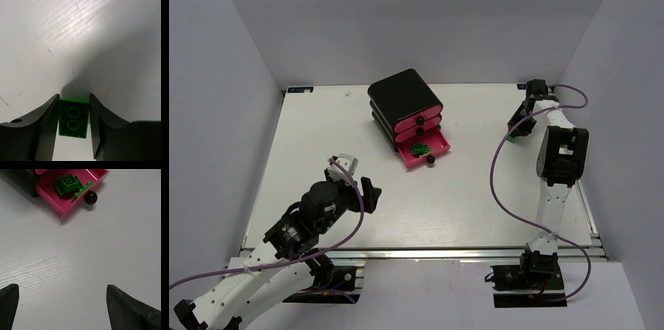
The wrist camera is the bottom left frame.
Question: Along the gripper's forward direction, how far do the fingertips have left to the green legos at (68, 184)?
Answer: 0.304 meters.

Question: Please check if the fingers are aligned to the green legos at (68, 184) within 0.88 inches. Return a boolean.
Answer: False

